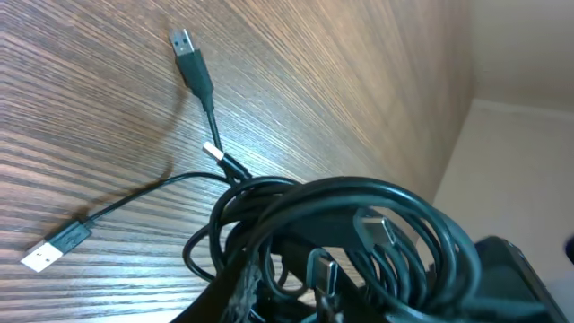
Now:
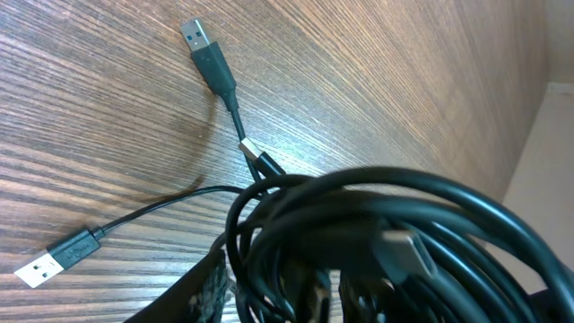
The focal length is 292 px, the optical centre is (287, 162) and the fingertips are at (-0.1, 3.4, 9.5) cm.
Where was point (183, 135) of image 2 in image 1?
[164, 131]
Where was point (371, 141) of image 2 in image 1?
[324, 142]
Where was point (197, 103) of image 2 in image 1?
[178, 104]
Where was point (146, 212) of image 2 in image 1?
[128, 197]
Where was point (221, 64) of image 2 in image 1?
[201, 69]
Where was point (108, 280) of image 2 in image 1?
[89, 258]
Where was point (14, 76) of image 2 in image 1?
[22, 73]
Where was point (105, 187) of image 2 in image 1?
[93, 174]
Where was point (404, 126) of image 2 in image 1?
[353, 130]
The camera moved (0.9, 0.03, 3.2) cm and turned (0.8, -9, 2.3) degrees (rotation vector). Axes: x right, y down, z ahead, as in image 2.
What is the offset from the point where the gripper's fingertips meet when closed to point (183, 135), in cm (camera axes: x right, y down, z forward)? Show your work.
Match in image 1: (164, 131)
Lens distortion: small
Without the rotation = (164, 131) rotated by (-0.8, 9, -2.3) degrees = (214, 140)
Disparity in x = 214 − 183 = 31 px
Pixels from centre = 214 − 287 = -73 px
Depth = (focal length × move right − pixels from centre × move ahead) / disparity = (292 × 0.9 − (-73) × 3.2) / 31 = (262.8 − (-233.6)) / 31 = 496.4 / 31 = 16.0 cm
Right of the camera = (x − centre x) × depth / focal length = (183 − 287) × 16.0 / 292 = -5.7 cm
Down from the camera = (y − centre y) × depth / focal length = (135 − 162) × 16.0 / 292 = -1.5 cm
From the fingertips = (right, down, depth) − fingertips = (-5.7, -1.5, 16.0) − (-0.1, 3.4, 9.5) = (-5.6, -4.9, 6.5) cm
Between the fingers? no
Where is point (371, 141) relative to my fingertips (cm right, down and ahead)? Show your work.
Match in image 1: (324, 142)
Lens distortion: small
Without the rotation = (324, 142) rotated by (-0.8, 9, -2.3) degrees = (371, 143)
Disparity in y = 143 − 141 = 2 px, too small to triangulate
Depth ≈ 28.2 cm
Right of the camera = (x − centre x) × depth / focal length = (371 − 287) × 28.2 / 292 = 8.1 cm
Down from the camera = (y − centre y) × depth / focal length = (141 − 162) × 28.2 / 292 = -2.0 cm
From the fingertips = (right, down, depth) − fingertips = (8.1, -2.0, 28.2) − (-0.1, 3.4, 9.5) = (8.2, -5.4, 18.7) cm
Between the fingers? no
